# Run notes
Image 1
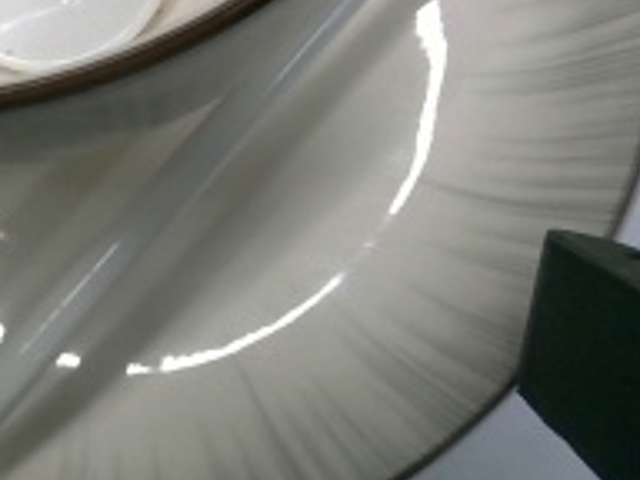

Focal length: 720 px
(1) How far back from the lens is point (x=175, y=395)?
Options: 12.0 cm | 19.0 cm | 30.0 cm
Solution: 12.0 cm
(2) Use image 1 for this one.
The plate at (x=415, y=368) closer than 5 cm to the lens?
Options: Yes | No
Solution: No
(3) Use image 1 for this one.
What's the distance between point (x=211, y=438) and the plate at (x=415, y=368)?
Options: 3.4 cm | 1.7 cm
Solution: 3.4 cm
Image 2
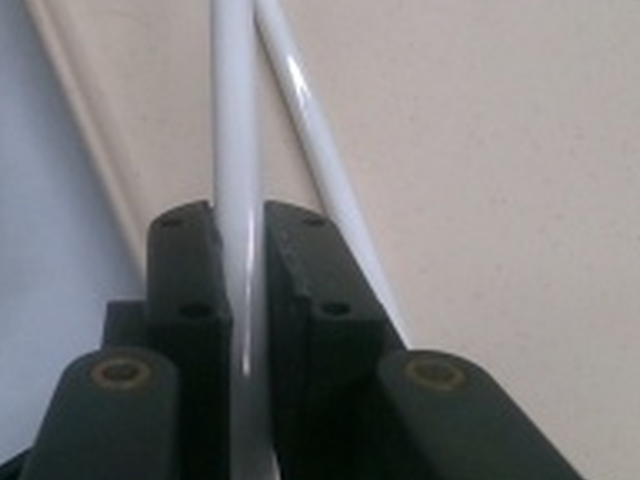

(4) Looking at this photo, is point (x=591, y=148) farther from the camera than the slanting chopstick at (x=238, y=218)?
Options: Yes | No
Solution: Yes
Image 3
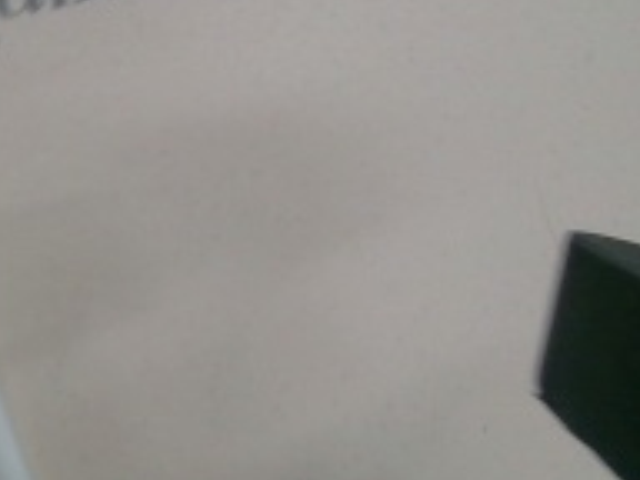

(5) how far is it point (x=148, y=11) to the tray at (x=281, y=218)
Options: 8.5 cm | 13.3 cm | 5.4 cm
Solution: 5.4 cm
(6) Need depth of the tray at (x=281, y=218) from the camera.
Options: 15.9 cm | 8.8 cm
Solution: 15.9 cm
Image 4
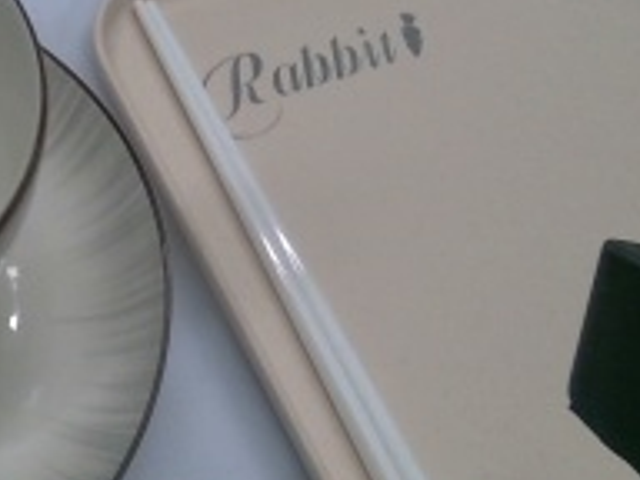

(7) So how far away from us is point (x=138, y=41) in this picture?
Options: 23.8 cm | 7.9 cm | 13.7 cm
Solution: 23.8 cm
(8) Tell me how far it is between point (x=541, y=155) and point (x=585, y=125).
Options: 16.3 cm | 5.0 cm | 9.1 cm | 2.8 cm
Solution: 2.8 cm
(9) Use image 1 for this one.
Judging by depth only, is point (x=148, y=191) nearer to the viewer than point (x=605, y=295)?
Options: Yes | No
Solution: No
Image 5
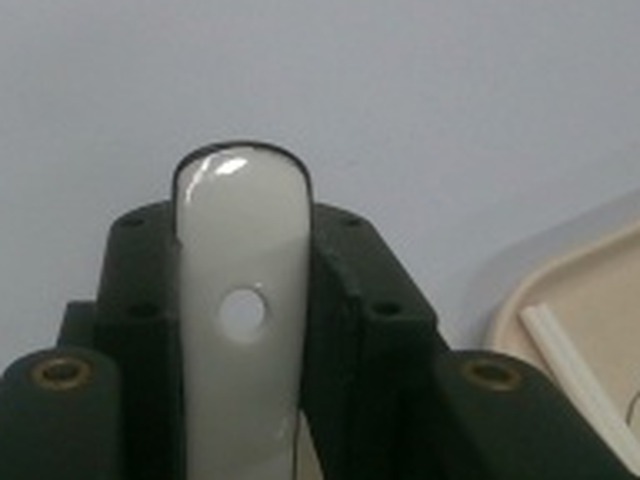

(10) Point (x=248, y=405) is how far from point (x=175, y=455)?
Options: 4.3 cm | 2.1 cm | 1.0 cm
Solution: 2.1 cm
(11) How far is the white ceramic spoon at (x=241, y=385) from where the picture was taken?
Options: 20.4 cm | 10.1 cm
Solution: 10.1 cm
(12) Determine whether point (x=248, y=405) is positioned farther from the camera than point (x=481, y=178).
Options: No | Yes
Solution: No
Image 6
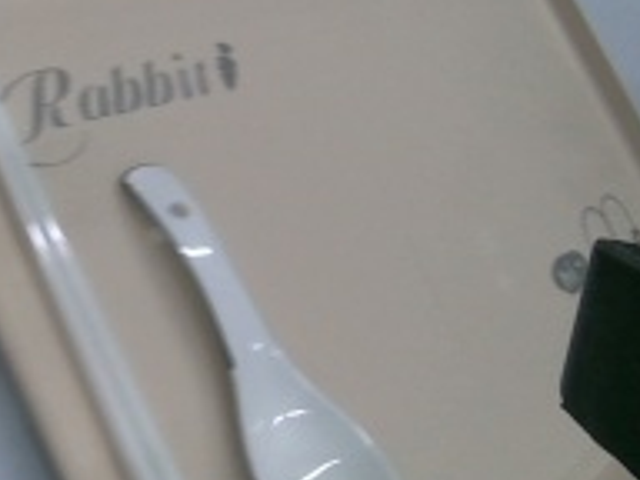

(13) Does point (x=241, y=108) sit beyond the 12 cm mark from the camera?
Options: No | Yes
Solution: Yes
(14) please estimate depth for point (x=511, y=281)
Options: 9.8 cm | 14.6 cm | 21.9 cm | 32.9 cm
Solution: 32.9 cm
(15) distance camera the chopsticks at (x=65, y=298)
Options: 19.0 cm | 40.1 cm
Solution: 19.0 cm
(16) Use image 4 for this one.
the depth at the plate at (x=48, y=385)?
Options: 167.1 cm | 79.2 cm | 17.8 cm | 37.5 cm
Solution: 17.8 cm
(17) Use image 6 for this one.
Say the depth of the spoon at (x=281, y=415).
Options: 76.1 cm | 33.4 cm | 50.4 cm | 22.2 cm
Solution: 22.2 cm
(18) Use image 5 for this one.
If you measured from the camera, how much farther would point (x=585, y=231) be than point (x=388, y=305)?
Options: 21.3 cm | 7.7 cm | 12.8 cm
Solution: 12.8 cm
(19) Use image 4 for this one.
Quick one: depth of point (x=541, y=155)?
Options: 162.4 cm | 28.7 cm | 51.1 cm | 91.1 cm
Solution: 28.7 cm
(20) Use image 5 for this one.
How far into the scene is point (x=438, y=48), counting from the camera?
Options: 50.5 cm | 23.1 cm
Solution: 23.1 cm
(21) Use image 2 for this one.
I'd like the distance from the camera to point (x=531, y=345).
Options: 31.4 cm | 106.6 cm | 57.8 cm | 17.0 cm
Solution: 17.0 cm
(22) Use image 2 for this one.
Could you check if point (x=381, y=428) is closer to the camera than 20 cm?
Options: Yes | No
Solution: Yes
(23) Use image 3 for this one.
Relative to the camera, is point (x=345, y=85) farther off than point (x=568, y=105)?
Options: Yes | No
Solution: No
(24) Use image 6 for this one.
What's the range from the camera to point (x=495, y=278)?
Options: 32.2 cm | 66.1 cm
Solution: 32.2 cm
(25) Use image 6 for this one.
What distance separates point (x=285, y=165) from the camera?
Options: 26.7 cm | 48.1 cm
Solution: 26.7 cm
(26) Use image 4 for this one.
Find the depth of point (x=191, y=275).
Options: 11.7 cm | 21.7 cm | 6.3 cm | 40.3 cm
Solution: 21.7 cm
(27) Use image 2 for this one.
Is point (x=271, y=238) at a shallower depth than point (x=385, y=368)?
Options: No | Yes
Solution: No
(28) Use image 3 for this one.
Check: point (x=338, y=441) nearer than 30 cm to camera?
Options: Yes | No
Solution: Yes
